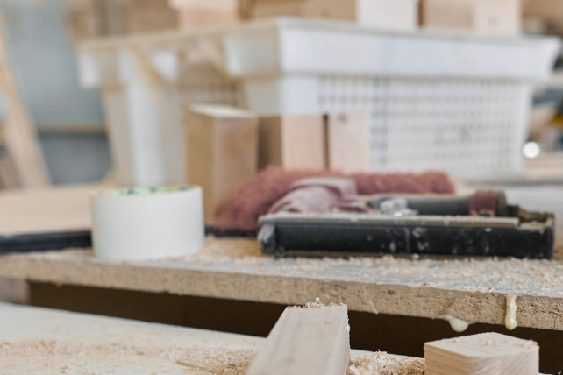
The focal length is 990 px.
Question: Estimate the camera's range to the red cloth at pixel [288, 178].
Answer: Approximately 0.853 m.

